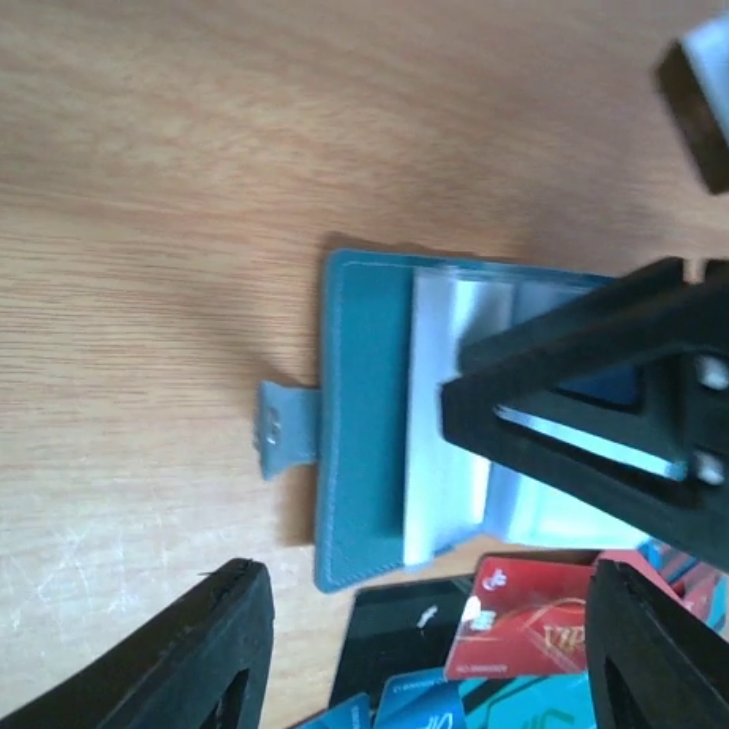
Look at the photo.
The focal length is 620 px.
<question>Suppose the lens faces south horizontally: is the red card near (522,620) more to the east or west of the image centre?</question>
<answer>west</answer>
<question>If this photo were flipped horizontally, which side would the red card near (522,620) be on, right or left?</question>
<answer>left</answer>
